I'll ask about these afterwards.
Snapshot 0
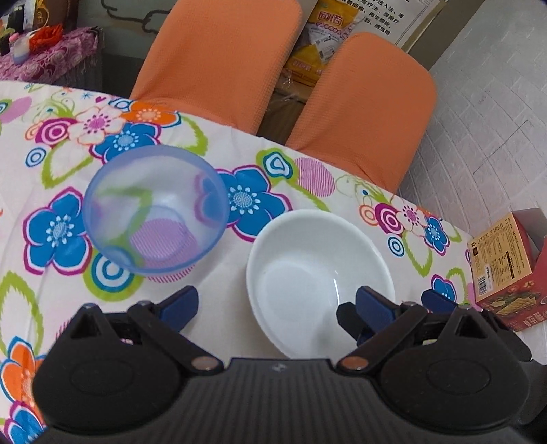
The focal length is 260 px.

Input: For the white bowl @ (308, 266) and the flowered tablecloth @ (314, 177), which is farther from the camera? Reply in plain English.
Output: The flowered tablecloth, I'd say.
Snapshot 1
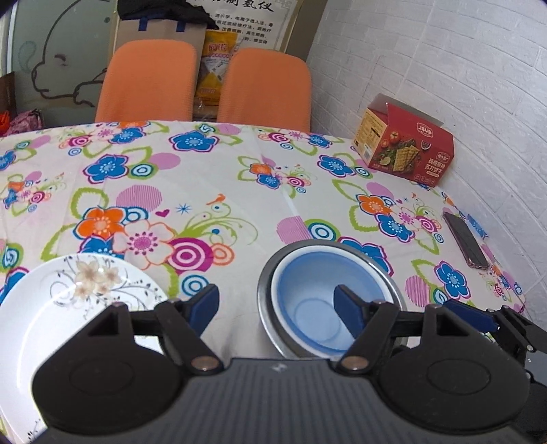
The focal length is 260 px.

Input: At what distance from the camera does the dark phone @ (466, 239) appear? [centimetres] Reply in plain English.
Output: Approximately 42 cm.
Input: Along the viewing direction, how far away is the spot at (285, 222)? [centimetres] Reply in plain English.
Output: It's about 33 cm away.
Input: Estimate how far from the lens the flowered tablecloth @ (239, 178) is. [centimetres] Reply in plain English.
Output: It's roughly 37 cm from the lens.
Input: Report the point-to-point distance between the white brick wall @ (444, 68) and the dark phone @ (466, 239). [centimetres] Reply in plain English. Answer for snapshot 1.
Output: Approximately 48 cm.
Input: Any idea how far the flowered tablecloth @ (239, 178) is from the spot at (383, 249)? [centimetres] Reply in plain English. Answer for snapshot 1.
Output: It's about 23 cm.
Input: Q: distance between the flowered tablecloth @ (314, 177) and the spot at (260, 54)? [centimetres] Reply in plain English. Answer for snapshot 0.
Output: 43 cm
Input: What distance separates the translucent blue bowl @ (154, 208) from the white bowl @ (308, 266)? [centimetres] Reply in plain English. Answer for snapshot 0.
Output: Looks like 14 cm.
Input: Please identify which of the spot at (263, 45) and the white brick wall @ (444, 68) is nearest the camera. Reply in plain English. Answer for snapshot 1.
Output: The white brick wall @ (444, 68) is the nearer one.
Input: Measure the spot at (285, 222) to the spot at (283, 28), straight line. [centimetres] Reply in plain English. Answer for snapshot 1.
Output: Around 127 cm.
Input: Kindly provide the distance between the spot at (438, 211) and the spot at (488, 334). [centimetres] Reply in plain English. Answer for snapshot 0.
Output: Approximately 77 cm.
